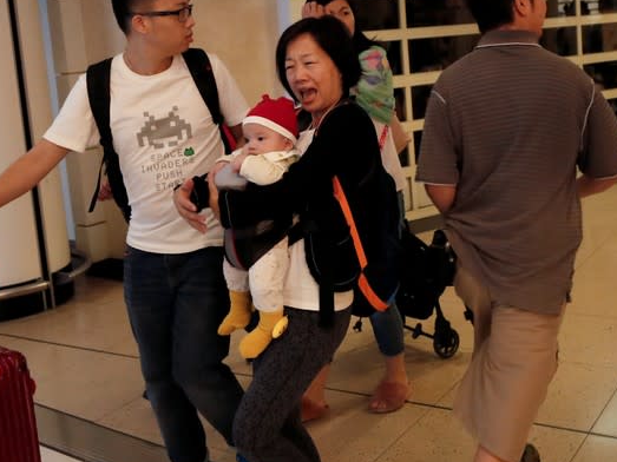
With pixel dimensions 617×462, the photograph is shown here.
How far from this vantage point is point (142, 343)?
103 inches

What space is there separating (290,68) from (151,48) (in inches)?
19.6

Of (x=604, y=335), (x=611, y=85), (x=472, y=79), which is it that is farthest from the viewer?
(x=611, y=85)

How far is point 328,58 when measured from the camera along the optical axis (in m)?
2.15

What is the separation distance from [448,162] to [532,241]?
0.28 m

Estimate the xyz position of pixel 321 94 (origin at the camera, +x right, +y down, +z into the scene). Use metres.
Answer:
(0.03, -0.34, 2.15)

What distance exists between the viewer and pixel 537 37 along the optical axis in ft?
7.10

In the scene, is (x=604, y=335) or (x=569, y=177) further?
(x=604, y=335)

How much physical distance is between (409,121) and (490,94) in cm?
521

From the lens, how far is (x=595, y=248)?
5.93 m

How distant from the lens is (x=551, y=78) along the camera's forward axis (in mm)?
2091

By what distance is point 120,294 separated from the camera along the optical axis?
5624 millimetres

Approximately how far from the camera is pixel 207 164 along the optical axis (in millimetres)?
2559

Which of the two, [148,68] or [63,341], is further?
[63,341]

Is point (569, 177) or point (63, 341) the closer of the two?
point (569, 177)

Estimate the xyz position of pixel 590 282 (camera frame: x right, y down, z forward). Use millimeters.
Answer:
(1641, 297, 5146)

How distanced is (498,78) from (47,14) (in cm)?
459

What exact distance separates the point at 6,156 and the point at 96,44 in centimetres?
134

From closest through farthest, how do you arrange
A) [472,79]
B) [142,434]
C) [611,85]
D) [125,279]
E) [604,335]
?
[472,79] < [125,279] < [142,434] < [604,335] < [611,85]

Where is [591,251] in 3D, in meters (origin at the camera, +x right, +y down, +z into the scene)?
(1.88, 0.13, 5.85)

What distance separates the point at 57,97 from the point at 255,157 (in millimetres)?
4452

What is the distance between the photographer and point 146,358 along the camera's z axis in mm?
2625

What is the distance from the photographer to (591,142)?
2168 millimetres
